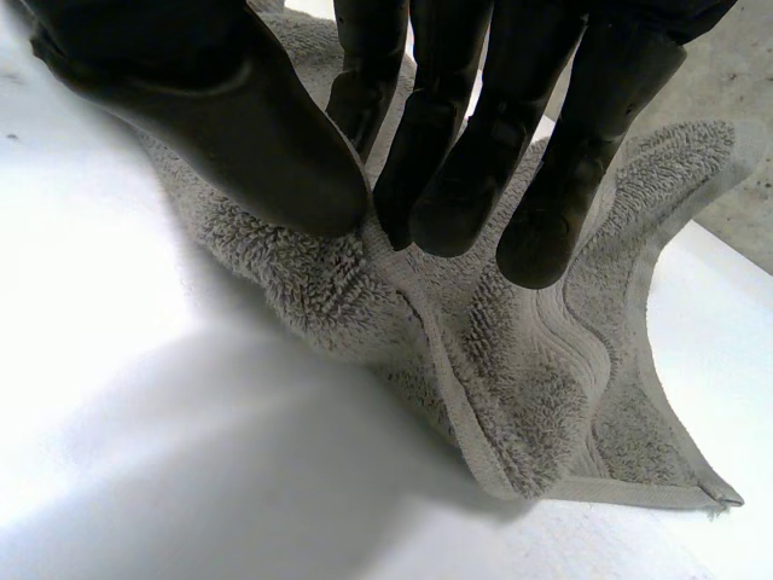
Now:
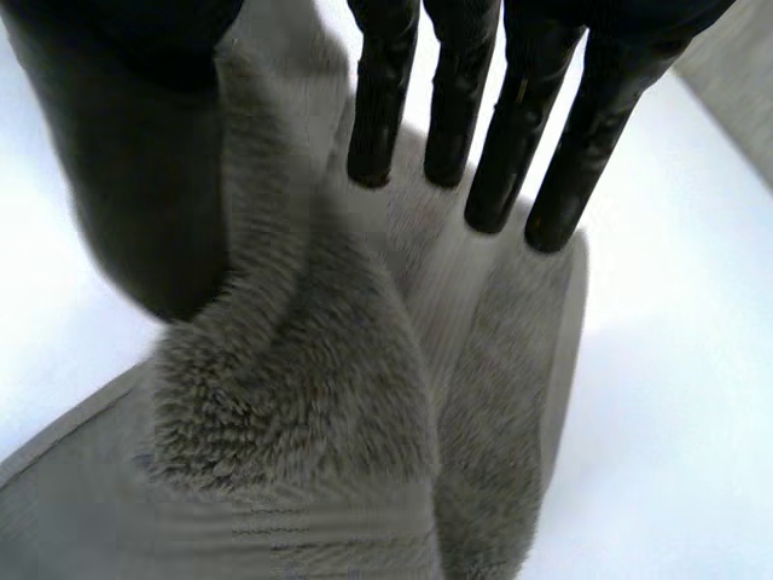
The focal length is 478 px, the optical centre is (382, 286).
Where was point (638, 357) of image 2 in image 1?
[716, 374]
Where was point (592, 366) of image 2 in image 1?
[693, 389]
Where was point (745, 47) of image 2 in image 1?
[642, 120]
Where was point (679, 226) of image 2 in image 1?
[669, 260]
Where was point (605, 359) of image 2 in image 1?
[697, 381]
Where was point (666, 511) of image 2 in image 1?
out of view
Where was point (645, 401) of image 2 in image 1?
[747, 414]
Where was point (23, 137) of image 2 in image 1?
[110, 232]
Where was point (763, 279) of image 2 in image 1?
[746, 294]
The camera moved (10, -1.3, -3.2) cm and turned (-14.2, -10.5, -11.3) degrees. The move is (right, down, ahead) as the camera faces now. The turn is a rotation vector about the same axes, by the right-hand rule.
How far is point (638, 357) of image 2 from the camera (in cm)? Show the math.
Match in image 1: (716, 374)
Lens distortion: small
With the camera's turn undone = (716, 374) rotated by (14.2, 10.5, 11.3) degrees = (835, 340)
Shift in x = 835 - 638 = 197 px
Pixels from centre = 835 - 382 = 453 px
Depth = (focal length * move right - pixels from centre * move ahead) / shift = (478 * 10 - 453 * (-3.2)) / 197 = (4780 - (-1449.6)) / 197 = 6229.6 / 197 = 31.6 cm
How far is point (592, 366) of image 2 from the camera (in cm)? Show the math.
Match in image 1: (693, 389)
Lens distortion: small
With the camera's turn undone = (693, 389) rotated by (14.2, 10.5, 11.3) degrees = (800, 349)
Shift in x = 800 - 592 = 208 px
Pixels from centre = 800 - 382 = 418 px
Depth = (focal length * move right - pixels from centre * move ahead) / shift = (478 * 10 - 418 * (-3.2)) / 208 = (4780 - (-1337.6)) / 208 = 6117.6 / 208 = 29.4 cm
